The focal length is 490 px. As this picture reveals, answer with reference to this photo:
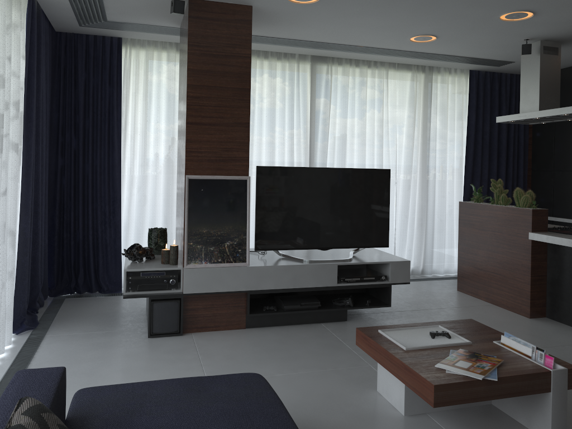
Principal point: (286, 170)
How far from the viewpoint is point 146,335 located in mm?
3684

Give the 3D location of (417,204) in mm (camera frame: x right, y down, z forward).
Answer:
(1612, 420, 6048)

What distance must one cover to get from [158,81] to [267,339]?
288cm

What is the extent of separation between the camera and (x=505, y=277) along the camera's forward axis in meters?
4.64

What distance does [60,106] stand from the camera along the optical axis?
15.6 ft

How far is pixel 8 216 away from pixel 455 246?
16.2 ft

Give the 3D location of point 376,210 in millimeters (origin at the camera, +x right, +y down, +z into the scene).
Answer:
(806, 354, 4381)

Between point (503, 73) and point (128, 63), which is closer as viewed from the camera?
point (128, 63)

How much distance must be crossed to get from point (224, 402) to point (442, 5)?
10.5 feet

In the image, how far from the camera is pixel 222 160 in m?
3.83

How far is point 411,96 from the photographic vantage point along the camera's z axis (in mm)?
5954

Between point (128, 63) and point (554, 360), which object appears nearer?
point (554, 360)

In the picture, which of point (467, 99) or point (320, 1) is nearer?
point (320, 1)

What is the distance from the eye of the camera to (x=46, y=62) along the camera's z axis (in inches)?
175

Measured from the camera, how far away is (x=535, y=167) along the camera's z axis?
6285 mm

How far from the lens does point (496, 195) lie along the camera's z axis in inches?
191

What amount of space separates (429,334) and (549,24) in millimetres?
2977

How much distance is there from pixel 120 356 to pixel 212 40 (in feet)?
7.74

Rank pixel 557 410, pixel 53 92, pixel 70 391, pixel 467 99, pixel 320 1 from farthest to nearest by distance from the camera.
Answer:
1. pixel 467 99
2. pixel 53 92
3. pixel 320 1
4. pixel 70 391
5. pixel 557 410

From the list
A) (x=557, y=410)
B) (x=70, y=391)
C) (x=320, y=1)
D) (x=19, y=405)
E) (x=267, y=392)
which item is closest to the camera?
(x=19, y=405)

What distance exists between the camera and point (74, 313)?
13.8ft

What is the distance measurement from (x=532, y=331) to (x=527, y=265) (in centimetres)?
62

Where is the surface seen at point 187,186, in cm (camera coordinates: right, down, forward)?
(-74, 12, 374)
